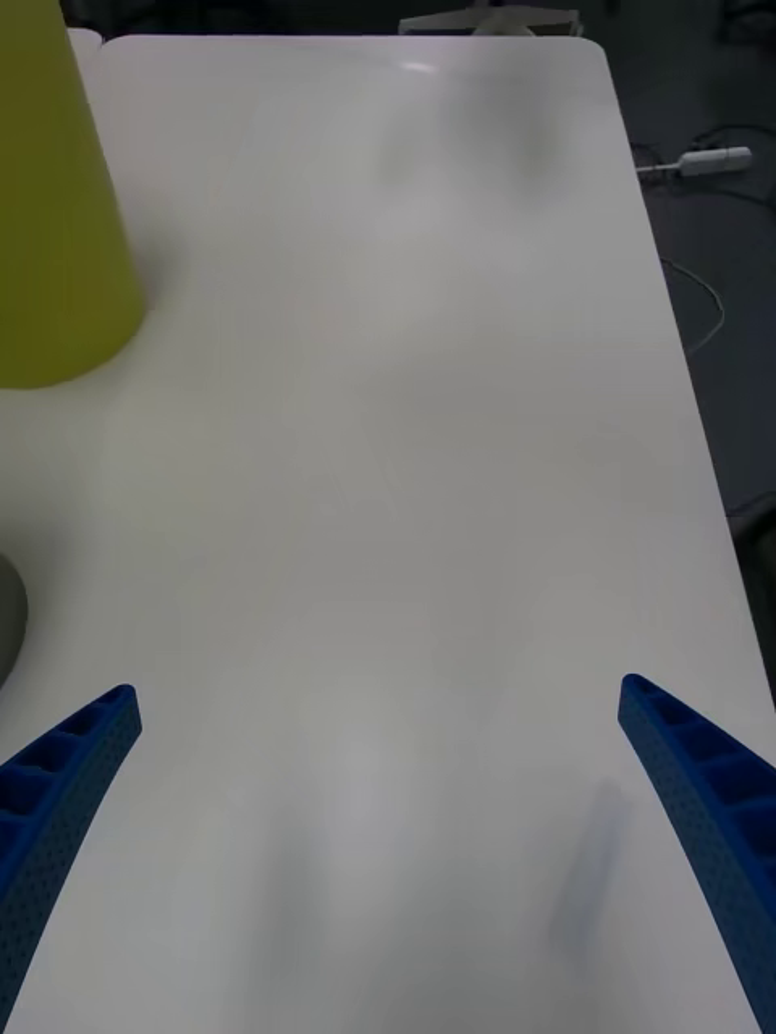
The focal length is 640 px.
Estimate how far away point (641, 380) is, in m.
0.47
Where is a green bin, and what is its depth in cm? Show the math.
Pixel: (57, 210)
Edges: (71, 47), (71, 378)
Span in pixels = 378 - 47 = 331 px
Real span: about 20.7 cm
Distance = focal length * real span / span in pixels = 640 * 20.7 / 331 = 40.0 cm
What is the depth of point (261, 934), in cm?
29.7
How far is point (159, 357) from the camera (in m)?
0.49
